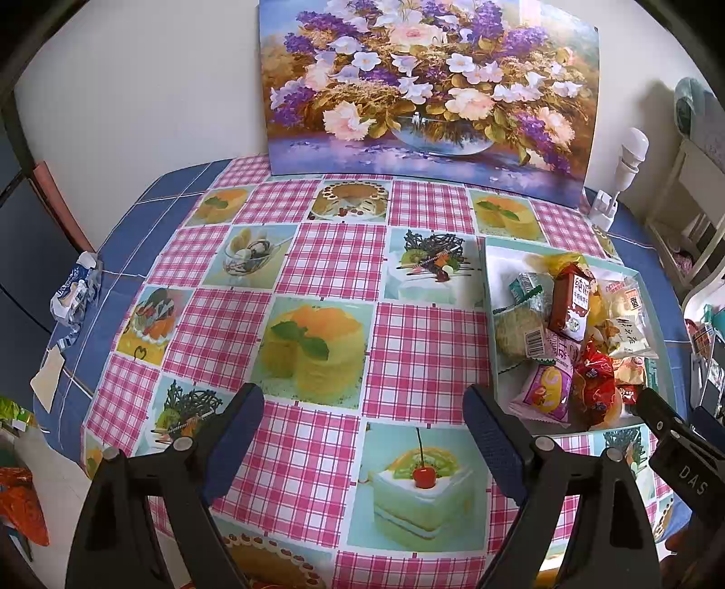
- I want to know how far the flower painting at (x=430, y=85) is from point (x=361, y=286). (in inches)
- 13.4 in.
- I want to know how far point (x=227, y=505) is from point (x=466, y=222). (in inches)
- 17.7 in.
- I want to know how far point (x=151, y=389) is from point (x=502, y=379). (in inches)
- 15.3 in.
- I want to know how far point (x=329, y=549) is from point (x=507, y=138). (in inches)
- 22.9 in.
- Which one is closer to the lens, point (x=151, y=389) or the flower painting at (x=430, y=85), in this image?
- Point (x=151, y=389).
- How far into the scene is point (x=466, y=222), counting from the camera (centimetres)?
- 36.7 cm.
